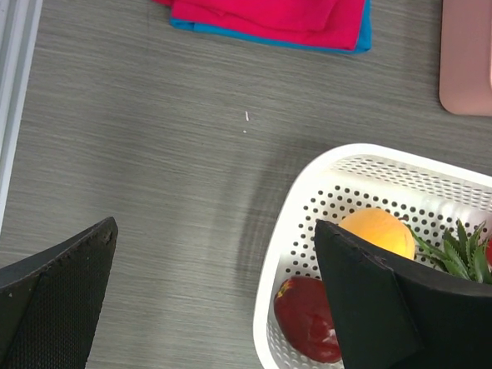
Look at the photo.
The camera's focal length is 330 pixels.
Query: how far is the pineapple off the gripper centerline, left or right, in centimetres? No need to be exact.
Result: right 25
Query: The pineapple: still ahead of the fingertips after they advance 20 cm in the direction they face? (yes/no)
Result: No
